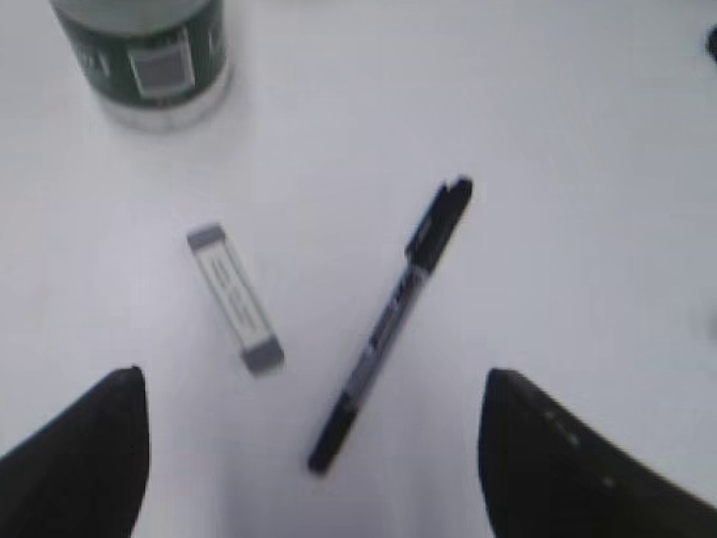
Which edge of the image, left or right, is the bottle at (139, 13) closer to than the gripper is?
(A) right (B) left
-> B
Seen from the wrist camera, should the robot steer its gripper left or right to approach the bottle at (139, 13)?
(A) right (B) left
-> B
